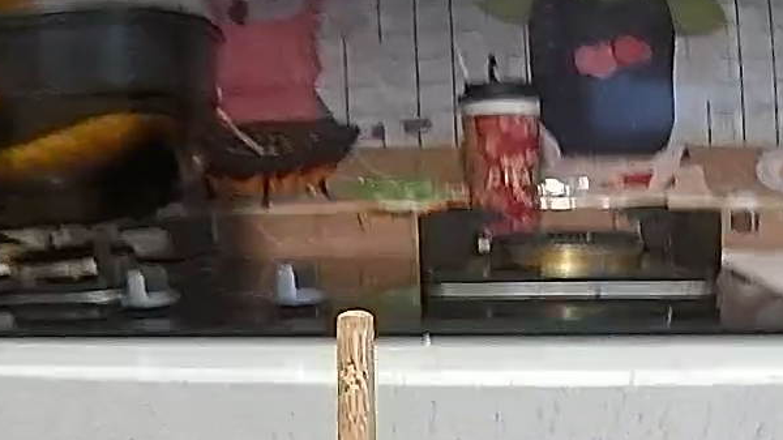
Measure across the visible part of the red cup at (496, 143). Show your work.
Real span ≈ 8.2 cm
Endpoints: (459, 146), (541, 141)
Apparent span = √((541 - 459)² + (146 - 141)²) = 82 px
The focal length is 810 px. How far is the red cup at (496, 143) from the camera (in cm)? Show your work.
Depth = focal length · real span / apparent span = 810 · 8.2 / 82 = 81.0 cm
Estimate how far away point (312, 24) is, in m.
0.864
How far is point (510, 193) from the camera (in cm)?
77.6
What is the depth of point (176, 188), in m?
0.658
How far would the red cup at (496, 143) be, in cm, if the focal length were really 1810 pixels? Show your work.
Depth = focal length · real span / apparent span = 1810 · 8.2 / 82 = 181.0 cm
